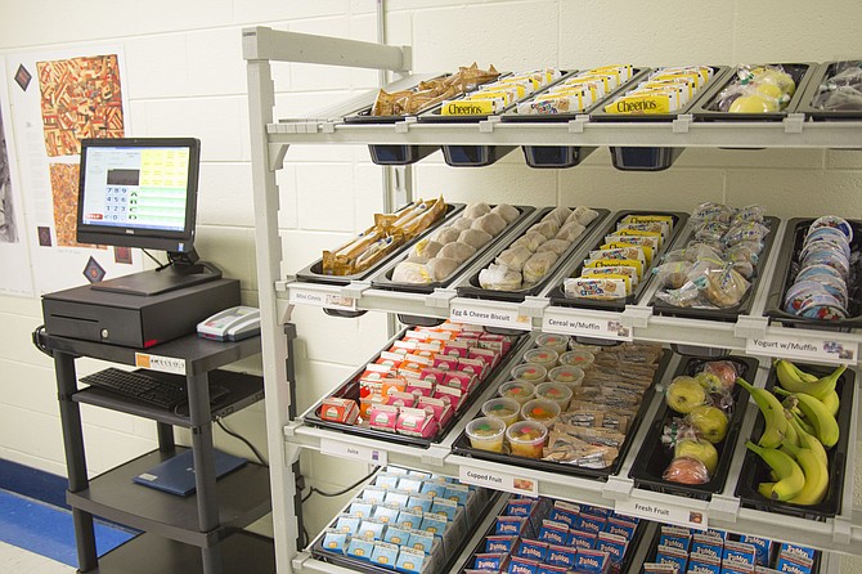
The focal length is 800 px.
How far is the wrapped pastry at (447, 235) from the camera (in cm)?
192.6
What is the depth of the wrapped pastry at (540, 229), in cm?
193.2
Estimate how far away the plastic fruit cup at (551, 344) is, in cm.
215.2
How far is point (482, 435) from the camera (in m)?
1.742
